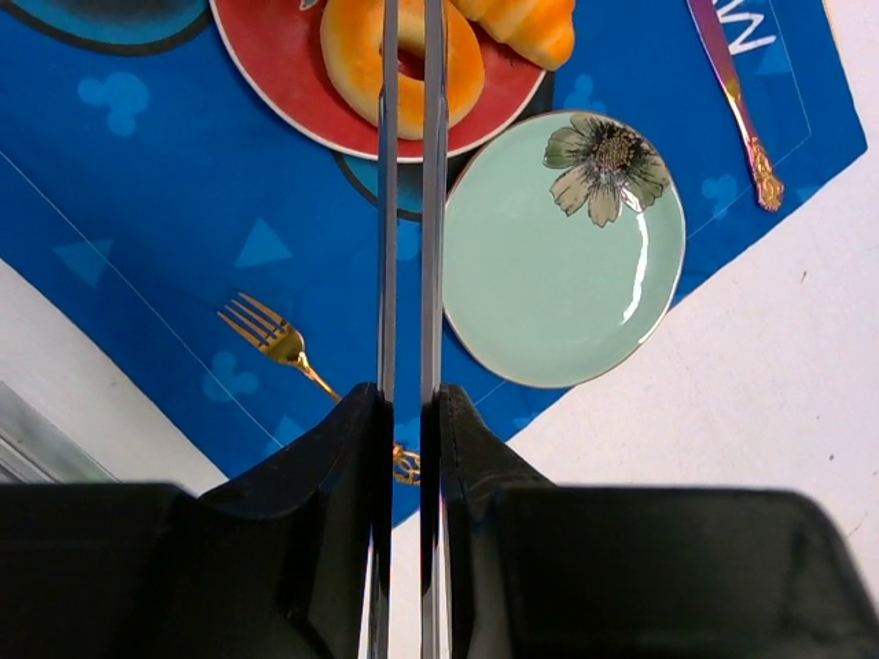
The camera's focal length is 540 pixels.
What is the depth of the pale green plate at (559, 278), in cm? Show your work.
Actual size ≈ 19.8 cm
Opposite edges: (564, 111), (564, 386)
Size in pixels = 386 − 111 = 275 px
Distance = focal length × actual size / size in pixels = 540 × 19.8 / 275 = 38.9 cm
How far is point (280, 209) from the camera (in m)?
0.343
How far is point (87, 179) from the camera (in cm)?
31.2
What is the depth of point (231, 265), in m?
0.344
